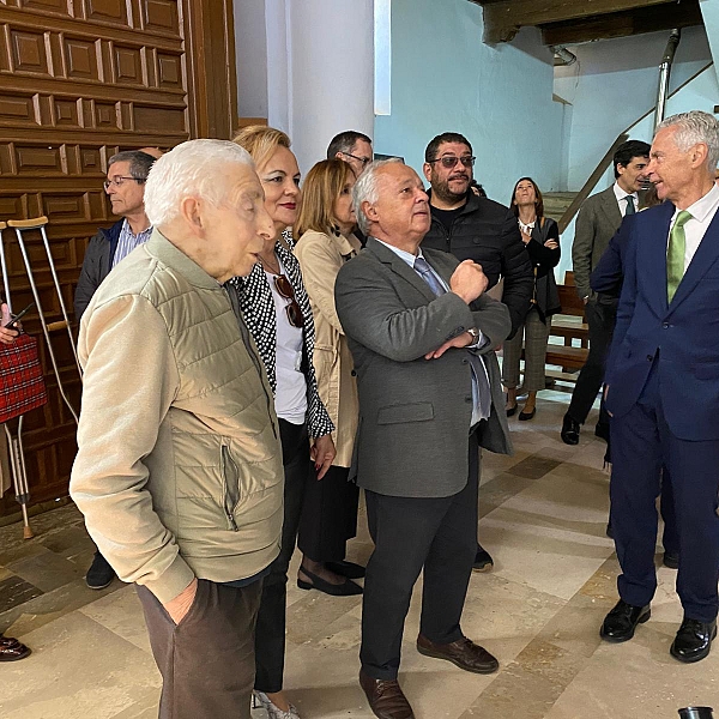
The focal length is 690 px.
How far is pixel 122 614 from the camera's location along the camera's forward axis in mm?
2600

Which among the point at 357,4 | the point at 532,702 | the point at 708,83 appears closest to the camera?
the point at 532,702

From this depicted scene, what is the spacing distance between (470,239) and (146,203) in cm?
182

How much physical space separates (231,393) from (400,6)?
5.31 m

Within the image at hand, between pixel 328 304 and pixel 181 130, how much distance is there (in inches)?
76.4

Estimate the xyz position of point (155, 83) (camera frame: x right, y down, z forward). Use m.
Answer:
(-1.08, -1.46, 3.66)

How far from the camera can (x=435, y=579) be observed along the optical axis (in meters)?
2.20

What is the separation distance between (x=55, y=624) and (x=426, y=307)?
6.08ft

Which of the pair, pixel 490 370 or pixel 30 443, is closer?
pixel 490 370

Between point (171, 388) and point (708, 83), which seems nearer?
point (171, 388)

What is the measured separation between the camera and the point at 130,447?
116 centimetres

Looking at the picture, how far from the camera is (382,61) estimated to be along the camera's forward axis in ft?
19.5

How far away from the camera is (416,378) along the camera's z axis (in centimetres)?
188

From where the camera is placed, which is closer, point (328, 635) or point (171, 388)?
point (171, 388)

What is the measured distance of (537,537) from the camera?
3191 millimetres

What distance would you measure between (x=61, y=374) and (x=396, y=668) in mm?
2328

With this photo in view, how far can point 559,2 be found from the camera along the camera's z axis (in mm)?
6250

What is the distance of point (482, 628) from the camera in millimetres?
2502

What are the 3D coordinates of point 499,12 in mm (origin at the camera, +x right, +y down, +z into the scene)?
(1320, -3279, 6551)

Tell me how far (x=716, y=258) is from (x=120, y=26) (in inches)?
117

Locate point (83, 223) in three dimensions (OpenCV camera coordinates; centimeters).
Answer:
(-139, -69, 349)

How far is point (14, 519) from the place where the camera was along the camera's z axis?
3371 millimetres

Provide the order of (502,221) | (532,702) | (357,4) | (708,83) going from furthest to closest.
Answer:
(708,83), (357,4), (502,221), (532,702)
